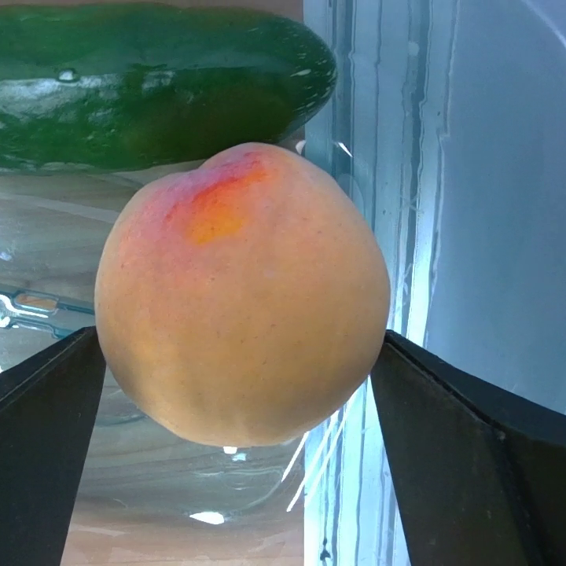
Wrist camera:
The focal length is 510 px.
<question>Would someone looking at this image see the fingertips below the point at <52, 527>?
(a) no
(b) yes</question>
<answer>a</answer>
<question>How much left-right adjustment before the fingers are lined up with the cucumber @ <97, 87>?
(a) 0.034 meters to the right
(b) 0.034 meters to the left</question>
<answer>b</answer>
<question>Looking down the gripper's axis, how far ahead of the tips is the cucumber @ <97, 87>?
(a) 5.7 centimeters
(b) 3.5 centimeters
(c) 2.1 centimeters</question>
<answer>b</answer>
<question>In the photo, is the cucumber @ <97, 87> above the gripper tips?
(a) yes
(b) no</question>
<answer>a</answer>
